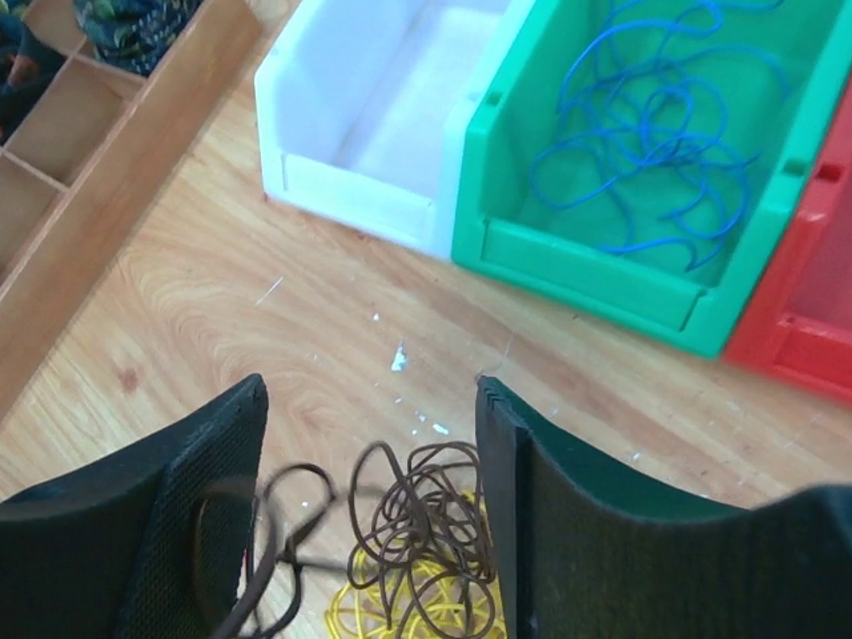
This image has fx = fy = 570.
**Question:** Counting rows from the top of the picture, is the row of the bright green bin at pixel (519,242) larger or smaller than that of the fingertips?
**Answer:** smaller

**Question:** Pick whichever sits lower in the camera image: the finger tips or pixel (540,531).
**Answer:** pixel (540,531)

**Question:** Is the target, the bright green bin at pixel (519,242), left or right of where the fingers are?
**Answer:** right

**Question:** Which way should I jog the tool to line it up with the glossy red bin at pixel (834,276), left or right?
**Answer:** right

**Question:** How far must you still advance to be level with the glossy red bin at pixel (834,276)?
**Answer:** 9.0cm

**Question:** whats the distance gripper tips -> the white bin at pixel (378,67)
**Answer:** 26.9cm

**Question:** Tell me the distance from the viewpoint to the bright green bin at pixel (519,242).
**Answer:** 25.0cm

